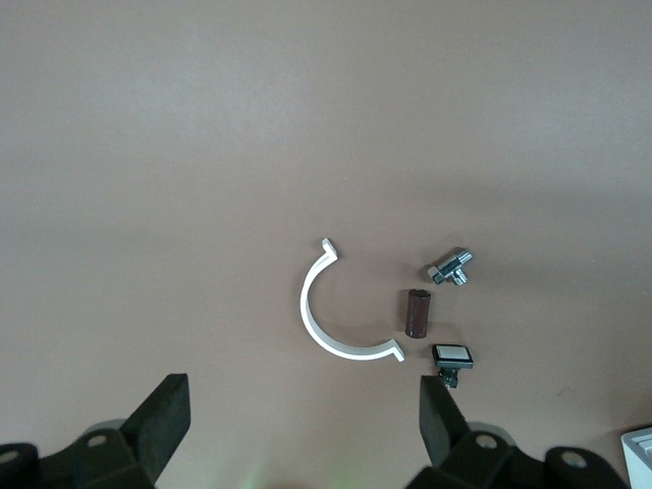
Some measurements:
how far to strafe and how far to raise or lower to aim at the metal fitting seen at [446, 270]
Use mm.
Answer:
Right by 163 mm, then up by 3 mm.
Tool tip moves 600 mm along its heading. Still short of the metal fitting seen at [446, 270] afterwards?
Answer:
No.
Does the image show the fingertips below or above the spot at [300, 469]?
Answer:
Above.
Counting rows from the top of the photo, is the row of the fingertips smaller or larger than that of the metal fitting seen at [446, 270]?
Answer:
Larger.
